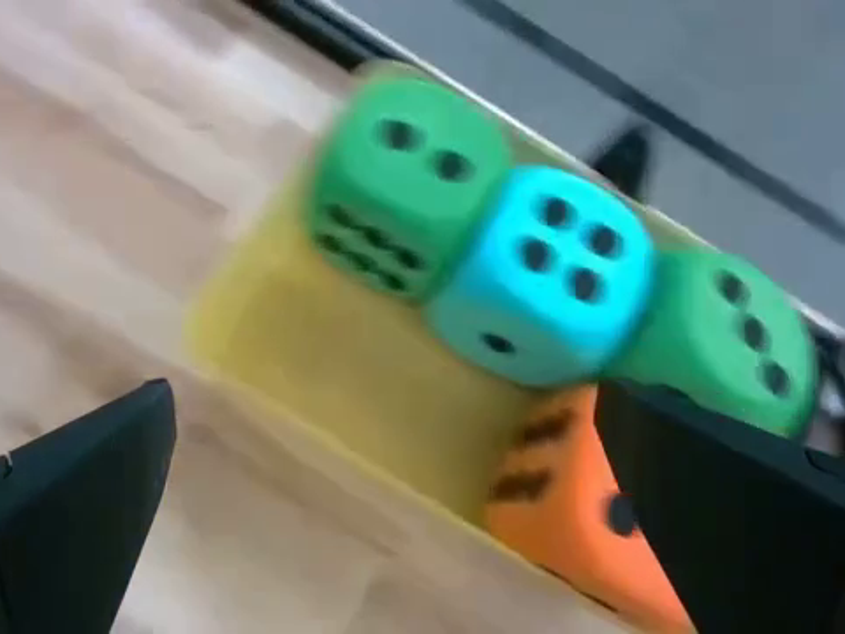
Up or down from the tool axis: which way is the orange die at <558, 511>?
down
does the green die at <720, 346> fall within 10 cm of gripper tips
no
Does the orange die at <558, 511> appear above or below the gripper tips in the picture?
below
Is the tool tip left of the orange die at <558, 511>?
yes
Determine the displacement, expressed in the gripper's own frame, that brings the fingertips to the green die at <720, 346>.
5.8 in to the right, 1.7 in down and 5.0 in forward
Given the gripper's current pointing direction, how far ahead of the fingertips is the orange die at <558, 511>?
3.4 in
